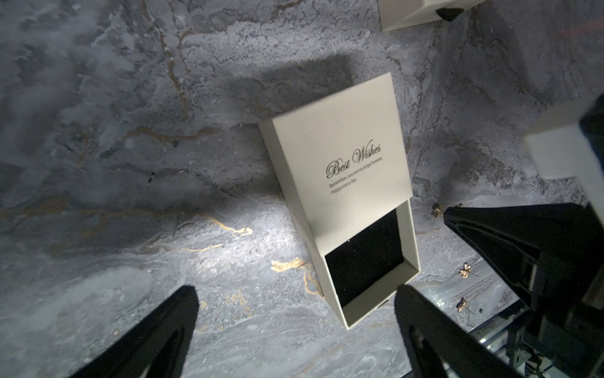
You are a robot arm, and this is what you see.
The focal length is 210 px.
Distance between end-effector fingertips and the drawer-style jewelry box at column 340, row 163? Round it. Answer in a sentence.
The straight-line distance between the gripper tips and the drawer-style jewelry box at column 340, row 163 is 7 centimeters.
